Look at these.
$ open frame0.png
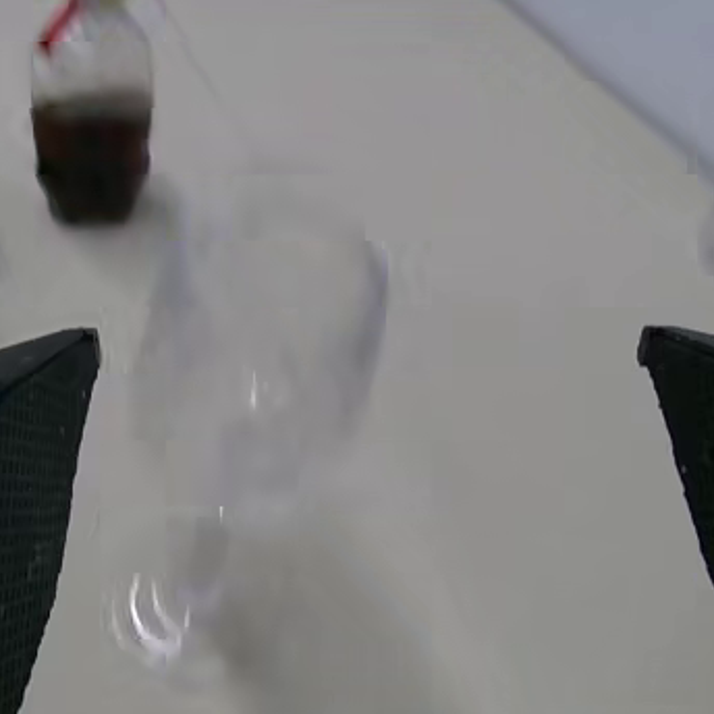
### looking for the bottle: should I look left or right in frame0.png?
left

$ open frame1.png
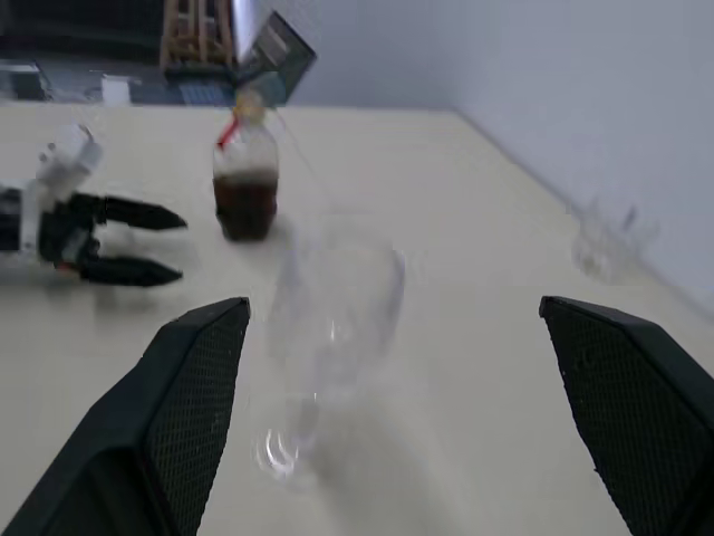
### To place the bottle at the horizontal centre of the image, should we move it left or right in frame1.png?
right

